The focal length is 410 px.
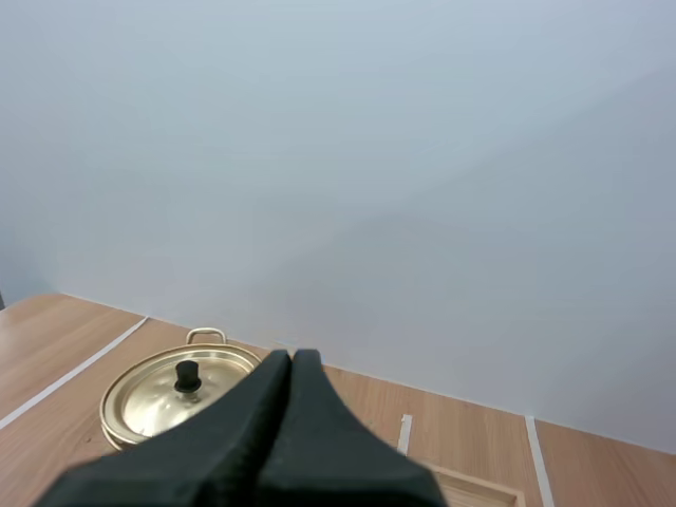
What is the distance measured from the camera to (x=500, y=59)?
42.7cm

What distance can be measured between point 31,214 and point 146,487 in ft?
2.658

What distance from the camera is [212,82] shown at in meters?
0.513

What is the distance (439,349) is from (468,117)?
304 millimetres

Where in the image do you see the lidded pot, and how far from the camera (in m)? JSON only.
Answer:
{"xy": [180, 391], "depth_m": 0.426}

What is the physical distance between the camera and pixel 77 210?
2.129 ft

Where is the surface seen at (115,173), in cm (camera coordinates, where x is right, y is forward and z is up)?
(-33.2, 60.2, 12.3)

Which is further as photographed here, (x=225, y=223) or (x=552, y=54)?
(x=225, y=223)

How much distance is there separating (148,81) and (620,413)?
2.474 ft

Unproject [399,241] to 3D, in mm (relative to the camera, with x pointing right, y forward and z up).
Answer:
(75, 525, 20)

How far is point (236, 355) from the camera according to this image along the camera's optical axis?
49.9 centimetres

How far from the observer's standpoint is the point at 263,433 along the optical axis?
0.075 meters

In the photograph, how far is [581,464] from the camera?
50.0 cm

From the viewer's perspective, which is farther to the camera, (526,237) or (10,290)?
(10,290)

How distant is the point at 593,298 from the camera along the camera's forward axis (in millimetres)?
488

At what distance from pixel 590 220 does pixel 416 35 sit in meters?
0.280

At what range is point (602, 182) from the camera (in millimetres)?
441

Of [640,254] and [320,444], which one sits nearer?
[320,444]
